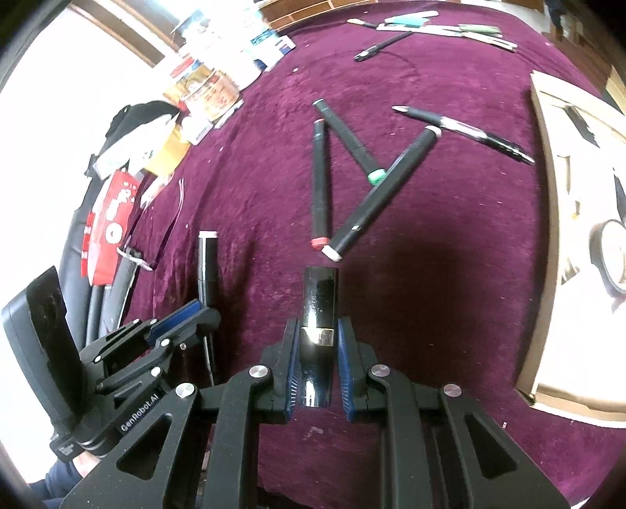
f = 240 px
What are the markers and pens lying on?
They are lying on a dark purple cloth.
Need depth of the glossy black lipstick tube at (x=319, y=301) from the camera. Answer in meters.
around 0.118m
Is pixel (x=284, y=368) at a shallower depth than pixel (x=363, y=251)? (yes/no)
yes
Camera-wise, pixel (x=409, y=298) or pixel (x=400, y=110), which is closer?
pixel (x=409, y=298)
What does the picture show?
A black gripper holds a glossy black tube over a purple cloth scattered with pens and markers, with an open cardboard box on the right and another black gripper device on the left.
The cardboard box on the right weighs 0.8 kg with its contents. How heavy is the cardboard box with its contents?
0.8 kg
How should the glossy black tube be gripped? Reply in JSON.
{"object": "glossy black tube", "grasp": "close the jaws on opposite sides of the body", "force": "gentle but firm", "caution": "the smooth surface may slip"}
